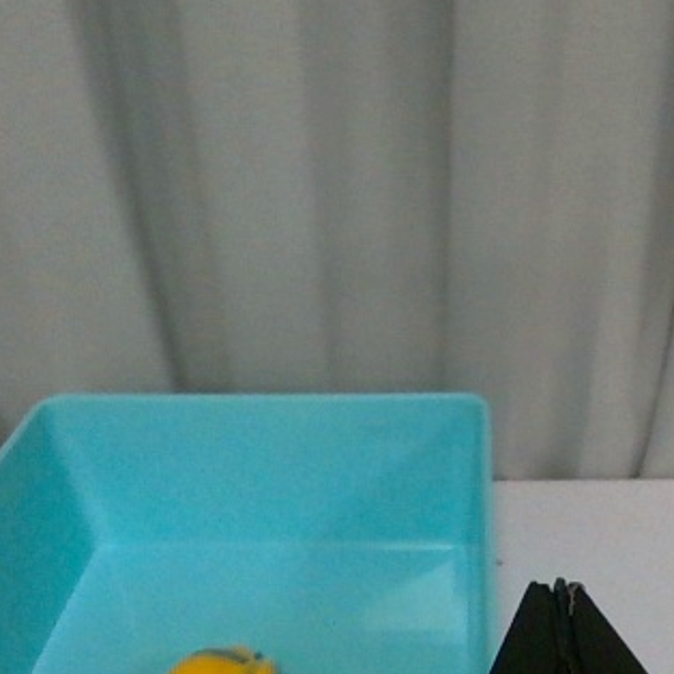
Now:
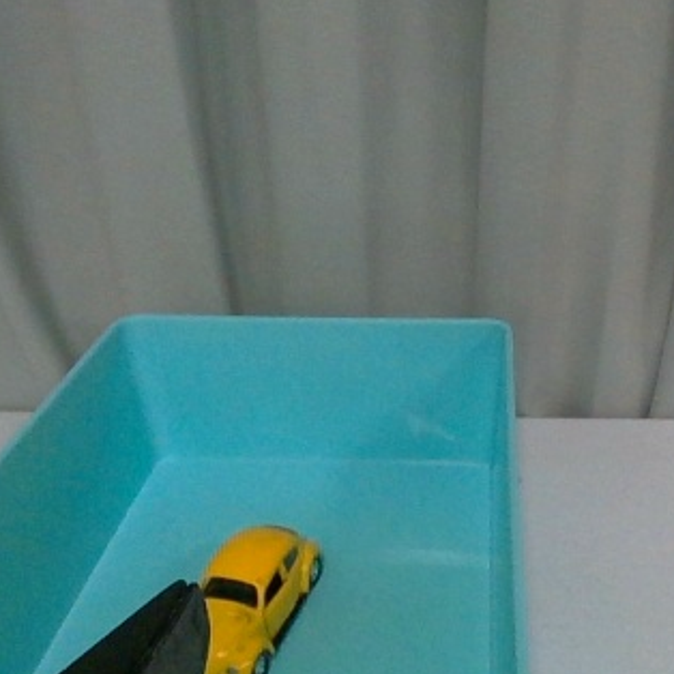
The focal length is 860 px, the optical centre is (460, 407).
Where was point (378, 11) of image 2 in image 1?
[327, 46]
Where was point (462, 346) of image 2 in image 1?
[433, 422]
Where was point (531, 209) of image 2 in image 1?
[509, 263]
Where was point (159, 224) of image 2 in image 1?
[84, 287]
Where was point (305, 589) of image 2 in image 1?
out of view
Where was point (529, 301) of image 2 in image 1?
[508, 360]
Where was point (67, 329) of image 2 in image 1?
out of view
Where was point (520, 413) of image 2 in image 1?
[499, 480]
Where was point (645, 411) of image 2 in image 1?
[635, 470]
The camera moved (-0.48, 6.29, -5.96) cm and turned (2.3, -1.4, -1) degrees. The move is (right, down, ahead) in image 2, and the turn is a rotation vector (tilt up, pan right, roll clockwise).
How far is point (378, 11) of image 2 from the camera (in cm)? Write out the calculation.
In image 1: (327, 46)
Lens distortion: small
Without the rotation = (327, 46) rotated by (-2.3, 1.4, 1) degrees = (356, 85)
Parallax in y = 85 - 11 = 74 px
Pixels from centre = 85 - 407 = -322 px
Depth = (focal length · move down - pixels from centre · move ahead) / parallax = (860 · 6.29 - (-322) · (-5.96)) / 74 = (5409.4 - 1919.12) / 74 = 3490.28 / 74 = 47.2 cm
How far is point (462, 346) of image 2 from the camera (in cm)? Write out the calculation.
In image 1: (433, 422)
Lens distortion: small
Without the rotation = (433, 422) rotated by (-2.3, 1.4, 1) degrees = (453, 456)
Parallax in y = 456 - 346 = 110 px
Pixels from centre = 456 - 407 = 49 px
Depth = (focal length · move down - pixels from centre · move ahead) / parallax = (860 · 6.29 - 49 · (-5.96)) / 110 = (5409.4 - (-292.04)) / 110 = 5701.44 / 110 = 51.8 cm
